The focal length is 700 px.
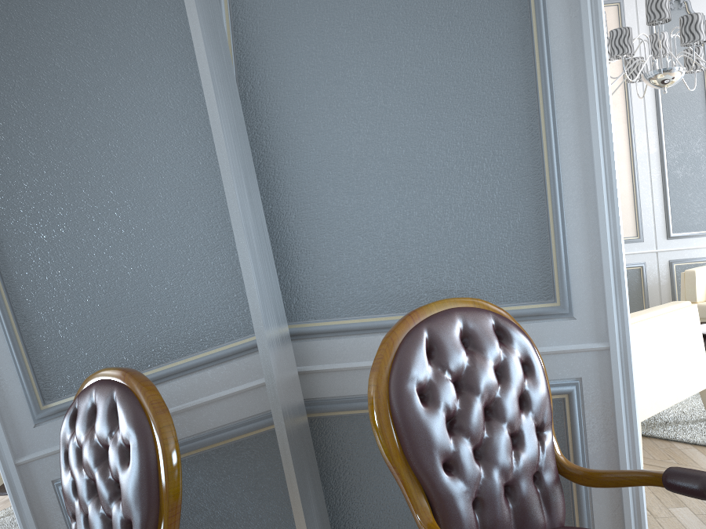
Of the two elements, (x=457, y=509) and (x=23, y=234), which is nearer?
(x=23, y=234)

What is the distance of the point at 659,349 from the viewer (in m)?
2.84

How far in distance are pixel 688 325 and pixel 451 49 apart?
78.0 inches

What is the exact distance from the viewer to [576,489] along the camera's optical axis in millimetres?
1720

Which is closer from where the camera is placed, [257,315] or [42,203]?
[42,203]

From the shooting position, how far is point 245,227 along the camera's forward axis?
147cm

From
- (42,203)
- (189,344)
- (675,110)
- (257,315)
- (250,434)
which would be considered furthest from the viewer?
(675,110)

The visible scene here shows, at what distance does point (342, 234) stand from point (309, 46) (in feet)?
1.57

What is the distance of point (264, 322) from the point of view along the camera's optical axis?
147 cm

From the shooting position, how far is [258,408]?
1.33 meters

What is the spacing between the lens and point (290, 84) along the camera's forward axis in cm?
173

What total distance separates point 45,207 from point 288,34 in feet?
3.82

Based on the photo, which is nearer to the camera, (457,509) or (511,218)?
(457,509)

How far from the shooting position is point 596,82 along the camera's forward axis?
1.69 meters

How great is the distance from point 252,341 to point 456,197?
647mm

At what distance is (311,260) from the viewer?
1753 millimetres

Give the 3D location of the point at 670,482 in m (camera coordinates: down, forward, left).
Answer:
(0.43, 1.38, -0.63)

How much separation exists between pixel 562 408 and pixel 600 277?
0.34 m

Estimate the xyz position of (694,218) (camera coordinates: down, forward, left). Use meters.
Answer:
(-0.35, 5.18, -2.58)

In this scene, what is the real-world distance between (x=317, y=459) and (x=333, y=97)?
0.91m

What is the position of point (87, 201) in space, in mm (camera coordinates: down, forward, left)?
(-71, 789, 298)

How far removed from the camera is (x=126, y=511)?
2.42 ft

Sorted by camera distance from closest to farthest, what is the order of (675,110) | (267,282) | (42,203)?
(42,203), (267,282), (675,110)
